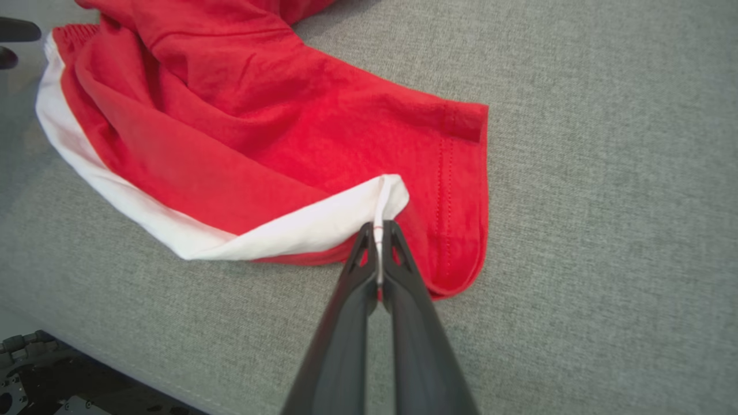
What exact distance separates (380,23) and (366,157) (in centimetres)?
7.8

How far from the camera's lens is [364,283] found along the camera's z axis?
0.076 meters

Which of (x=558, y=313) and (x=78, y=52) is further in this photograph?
(x=78, y=52)

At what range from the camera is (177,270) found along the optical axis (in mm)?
135

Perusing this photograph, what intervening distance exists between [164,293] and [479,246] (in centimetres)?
14.7

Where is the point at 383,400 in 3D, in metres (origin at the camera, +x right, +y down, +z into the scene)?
(0.006, 0.078, 0.113)

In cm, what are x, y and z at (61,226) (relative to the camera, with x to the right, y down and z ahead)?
(-17.1, 1.1, 15.0)

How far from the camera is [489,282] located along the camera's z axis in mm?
116

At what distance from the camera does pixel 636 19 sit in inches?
5.44

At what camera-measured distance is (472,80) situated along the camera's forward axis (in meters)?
0.137

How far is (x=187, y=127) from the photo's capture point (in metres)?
0.133

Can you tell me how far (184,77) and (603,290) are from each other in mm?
217

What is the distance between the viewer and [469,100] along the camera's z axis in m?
0.134

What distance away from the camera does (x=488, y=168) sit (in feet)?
0.413

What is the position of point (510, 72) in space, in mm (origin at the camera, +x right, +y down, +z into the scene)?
(68, -65, 136)

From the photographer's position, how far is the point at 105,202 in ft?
0.486

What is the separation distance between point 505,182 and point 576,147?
0.036m

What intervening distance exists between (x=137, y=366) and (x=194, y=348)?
33mm

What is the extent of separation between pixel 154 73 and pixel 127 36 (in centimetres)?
2.6
